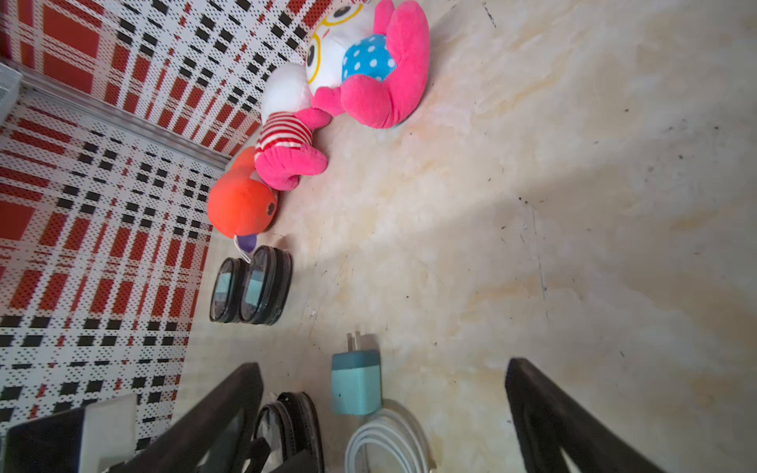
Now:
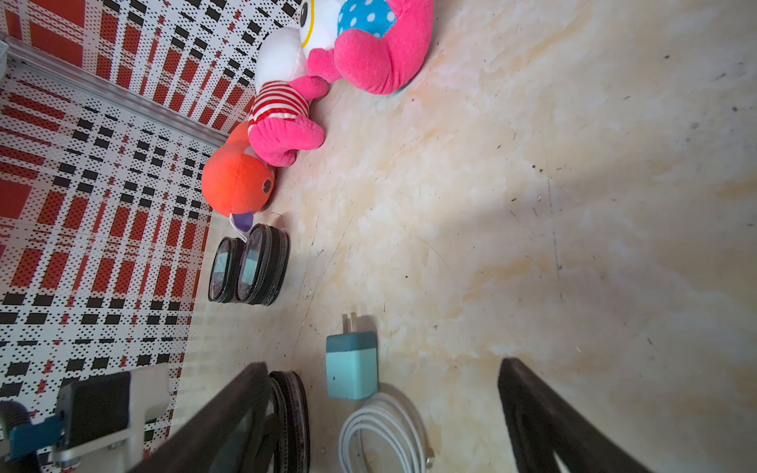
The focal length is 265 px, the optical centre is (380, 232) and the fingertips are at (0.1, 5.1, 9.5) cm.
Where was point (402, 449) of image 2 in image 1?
[406, 461]
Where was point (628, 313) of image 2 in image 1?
[603, 330]
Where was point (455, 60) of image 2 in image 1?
[449, 100]
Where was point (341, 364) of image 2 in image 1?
[346, 381]
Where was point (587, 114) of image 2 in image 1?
[564, 155]
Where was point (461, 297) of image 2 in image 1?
[458, 316]
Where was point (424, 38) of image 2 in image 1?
[420, 81]
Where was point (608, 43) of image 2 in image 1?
[580, 95]
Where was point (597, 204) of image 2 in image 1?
[575, 233]
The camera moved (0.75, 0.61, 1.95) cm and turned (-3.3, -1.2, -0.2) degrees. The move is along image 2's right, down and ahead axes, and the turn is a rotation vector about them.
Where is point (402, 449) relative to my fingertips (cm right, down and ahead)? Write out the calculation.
Same point in image 1: (406, 461)
Lens distortion: small
Corrected for the turn = (406, 461) rotated by (3.3, 1.2, 0.2) degrees = (410, 436)
Disparity in y = 436 - 449 = -13 px
Pixels from centre = 436 - 232 = 204 px
Depth = (focal length * move down - pixels from centre * move ahead) / disparity = (265 * 0.61 - 204 * 1.95) / (-13) = (161.65 - 397.8) / (-13) = -236.15 / (-13) = 18.2 cm
Right of the camera: about 1.4 cm
Down from the camera: about 13.9 cm
Offset = (right, down, depth) - fingertips = (1.4, 13.9, 18.2) - (0.1, 5.1, 9.5) = (1.3, 8.8, 8.7) cm
Would the fingertips close on that exact spot? no
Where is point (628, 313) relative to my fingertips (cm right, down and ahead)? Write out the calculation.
Same point in image 1: (603, 330)
Lens distortion: small
Corrected for the turn = (603, 330) rotated by (3.3, 1.2, 0.2) degrees = (608, 315)
Disparity in x = 608 - 628 = -20 px
Pixels from centre = 608 - 380 = 228 px
Depth = (focal length * move right - pixels from centre * move ahead) / disparity = (265 * 0.75 - 228 * 1.95) / (-20) = (198.75 - 444.6) / (-20) = -245.85 / (-20) = 12.3 cm
Right of the camera: about 11.5 cm
Down from the camera: about 3.5 cm
Offset = (right, down, depth) - fingertips = (11.5, 3.5, 12.3) - (0.1, 5.1, 9.5) = (11.4, -1.6, 2.8) cm
Would the fingertips close on that exact spot? no
